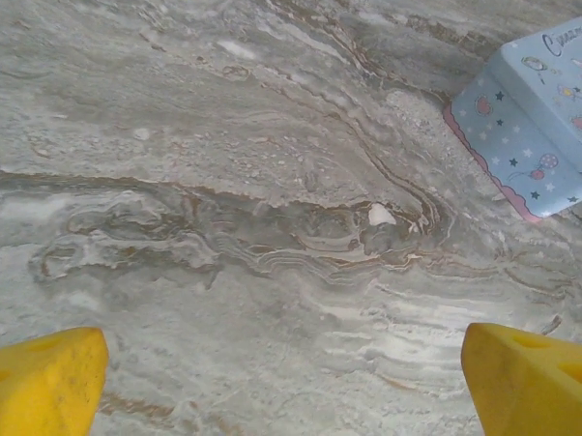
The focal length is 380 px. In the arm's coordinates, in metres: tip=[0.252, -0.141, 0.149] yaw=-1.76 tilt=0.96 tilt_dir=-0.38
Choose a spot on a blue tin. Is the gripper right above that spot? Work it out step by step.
Blue tin: pixel (516, 117)
Where the gripper would land: (220, 378)
Gap right in the image ≈ 0.202 m
Gap up in the image ≈ 0.178 m
Image right, in the arm's axes = (cos(yaw), sin(yaw)) = (cos(-1.76), sin(-1.76)) = (-0.188, -0.982)
Image up, in the arm's axes = (-sin(yaw), cos(yaw)) = (0.982, -0.188)
Move = gap right × image right + gap up × image up = 0.202 × (-0.188, -0.982) + 0.178 × (0.982, -0.188) = (0.137, -0.232) m
Target = tip + move = (0.252, -0.141) + (0.137, -0.232) = (0.389, -0.373) m
Length of the move = √(0.137² + (-0.232)²) = 0.269 m
Lined up (within 0.02 m)? 0.269 ≥ 0.02, so no
